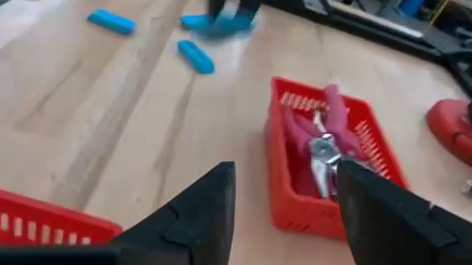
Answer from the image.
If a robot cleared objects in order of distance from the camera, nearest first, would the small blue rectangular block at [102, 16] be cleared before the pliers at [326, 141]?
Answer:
no
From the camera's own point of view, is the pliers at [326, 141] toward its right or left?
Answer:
right
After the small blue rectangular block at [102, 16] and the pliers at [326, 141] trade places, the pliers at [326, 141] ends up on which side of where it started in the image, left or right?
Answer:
left
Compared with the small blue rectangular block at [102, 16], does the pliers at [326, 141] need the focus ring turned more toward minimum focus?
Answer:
yes
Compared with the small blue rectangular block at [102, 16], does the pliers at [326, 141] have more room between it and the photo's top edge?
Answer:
yes
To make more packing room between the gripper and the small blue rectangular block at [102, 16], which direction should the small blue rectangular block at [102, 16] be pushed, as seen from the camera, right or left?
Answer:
left
